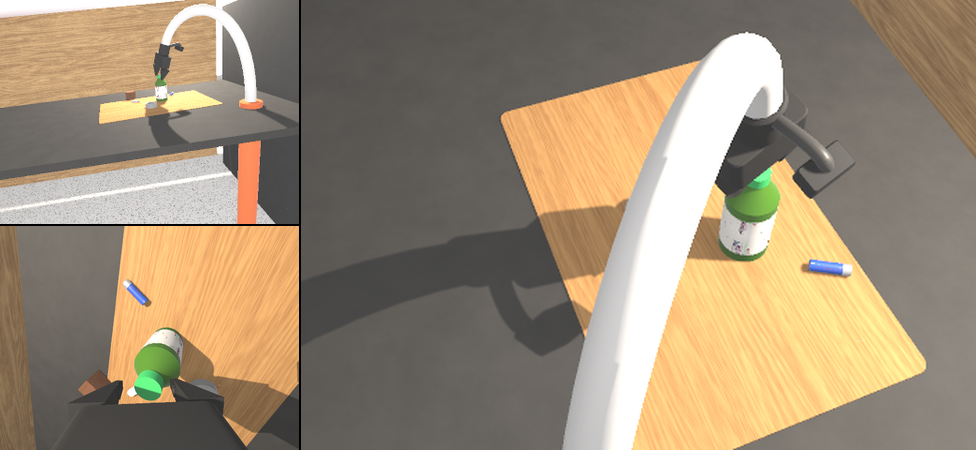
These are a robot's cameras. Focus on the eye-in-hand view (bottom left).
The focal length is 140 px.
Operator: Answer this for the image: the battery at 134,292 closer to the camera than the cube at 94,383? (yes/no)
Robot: Yes
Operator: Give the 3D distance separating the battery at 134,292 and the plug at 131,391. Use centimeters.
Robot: 22.3
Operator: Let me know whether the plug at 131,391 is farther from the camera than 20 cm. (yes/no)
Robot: Yes
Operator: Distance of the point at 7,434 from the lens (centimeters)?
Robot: 61.3
